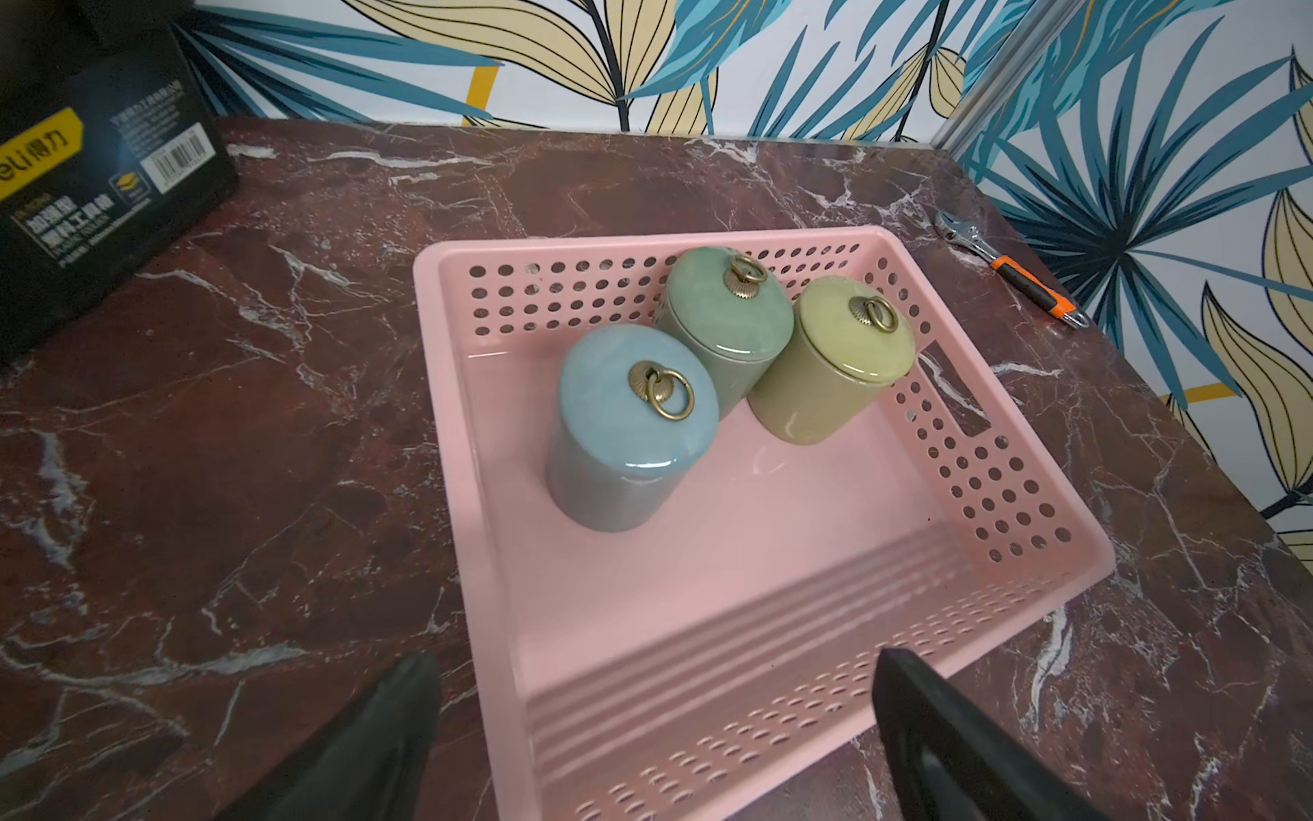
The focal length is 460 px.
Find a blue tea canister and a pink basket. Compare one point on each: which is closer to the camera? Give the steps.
Blue tea canister: at (636, 397), depth ≈ 20.8 cm
Pink basket: at (677, 648), depth ≈ 25.3 cm
Compare the depths: 20.8 < 25.3
Closer: blue tea canister
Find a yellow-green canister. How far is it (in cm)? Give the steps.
Location: (850, 352)
Opposite edges: (793, 330), (868, 405)
Apparent span = √((868 − 793)² + (405 − 330)²) = 106 px
Physical span ≈ 6.5 cm
Depth = focal length × physical span / apparent span = 460 × 6.5 / 106 = 28.2 cm
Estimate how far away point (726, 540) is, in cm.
29.0
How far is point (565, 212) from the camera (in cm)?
39.3
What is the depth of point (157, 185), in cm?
25.9
